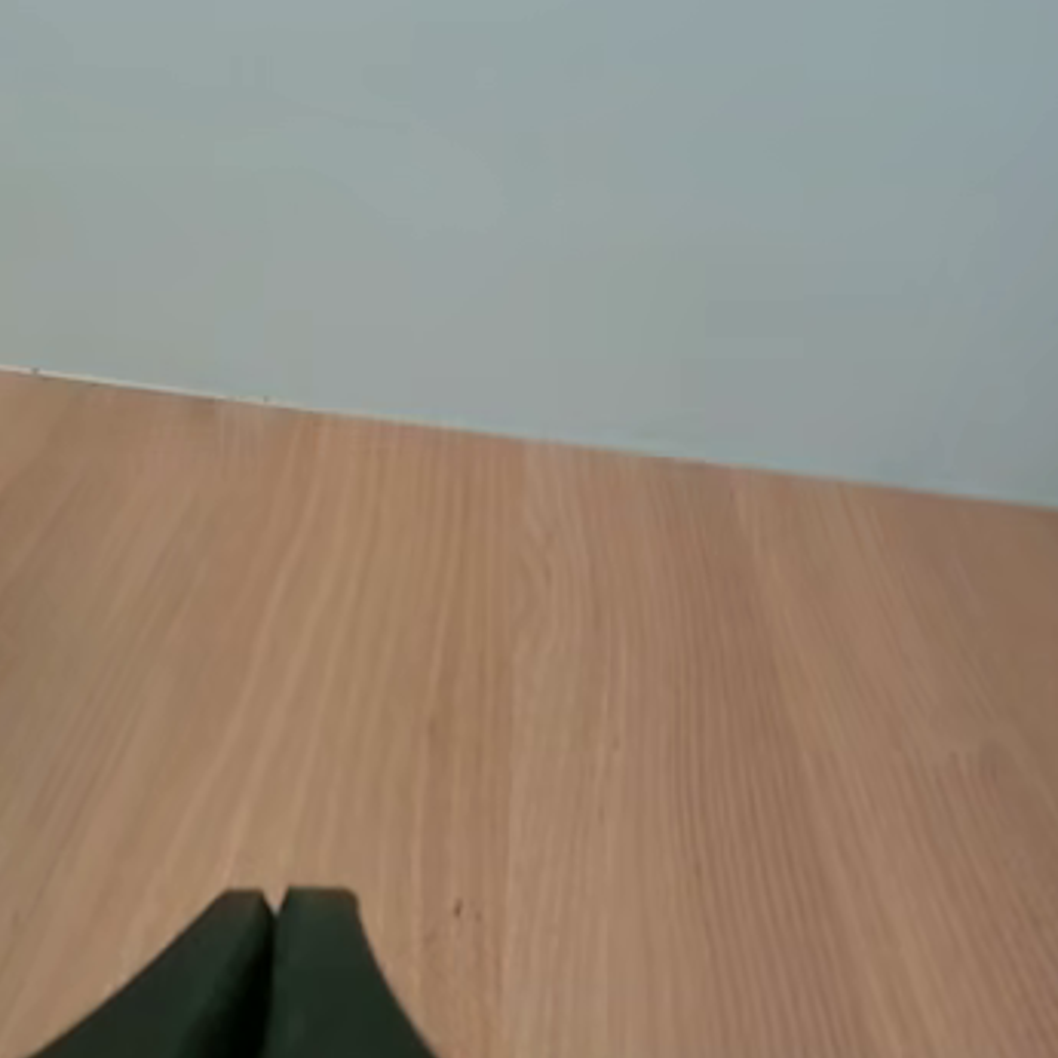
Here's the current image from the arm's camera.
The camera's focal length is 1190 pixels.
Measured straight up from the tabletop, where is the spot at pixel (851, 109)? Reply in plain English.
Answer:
Its height is 140 millimeters.
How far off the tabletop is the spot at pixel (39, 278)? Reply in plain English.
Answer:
Its height is 41 millimeters.
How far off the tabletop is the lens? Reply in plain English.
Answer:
It's 220 millimeters up.
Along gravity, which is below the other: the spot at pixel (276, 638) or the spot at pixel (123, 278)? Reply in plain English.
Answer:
It's the spot at pixel (276, 638).
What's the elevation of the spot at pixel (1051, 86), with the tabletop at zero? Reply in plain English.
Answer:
Its height is 156 millimeters.
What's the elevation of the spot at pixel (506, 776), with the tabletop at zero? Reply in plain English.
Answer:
It's 0 millimeters up.
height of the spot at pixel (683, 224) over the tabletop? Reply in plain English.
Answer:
It's 94 millimeters up.
